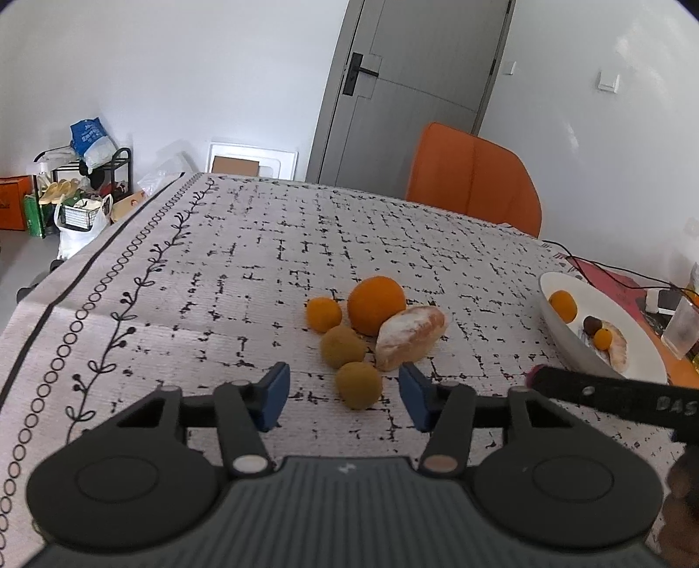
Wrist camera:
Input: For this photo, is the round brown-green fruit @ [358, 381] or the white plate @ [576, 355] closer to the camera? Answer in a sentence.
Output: Of the round brown-green fruit @ [358, 381] and the white plate @ [576, 355], the one in front from the camera's view is the round brown-green fruit.
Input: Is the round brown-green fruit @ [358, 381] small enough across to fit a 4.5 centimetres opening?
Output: yep
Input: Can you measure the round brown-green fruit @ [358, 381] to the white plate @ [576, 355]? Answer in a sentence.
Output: The real-world distance between the round brown-green fruit @ [358, 381] and the white plate @ [576, 355] is approximately 21.5 centimetres.
